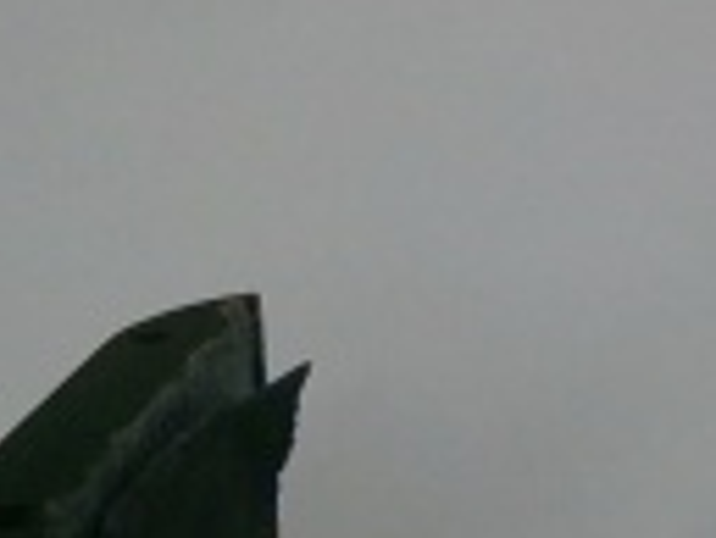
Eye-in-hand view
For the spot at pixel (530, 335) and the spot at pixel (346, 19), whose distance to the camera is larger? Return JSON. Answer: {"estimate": "spot at pixel (346, 19)"}
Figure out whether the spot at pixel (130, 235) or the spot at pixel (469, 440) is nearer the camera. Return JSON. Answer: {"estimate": "spot at pixel (469, 440)"}
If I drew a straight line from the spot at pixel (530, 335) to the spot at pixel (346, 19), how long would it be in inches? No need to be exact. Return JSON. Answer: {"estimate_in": 4}
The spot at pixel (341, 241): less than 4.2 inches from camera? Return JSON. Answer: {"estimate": false}
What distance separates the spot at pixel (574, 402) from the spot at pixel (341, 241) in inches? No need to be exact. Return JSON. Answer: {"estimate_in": 2}
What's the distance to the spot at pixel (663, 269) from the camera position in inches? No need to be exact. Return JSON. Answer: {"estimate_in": 9}
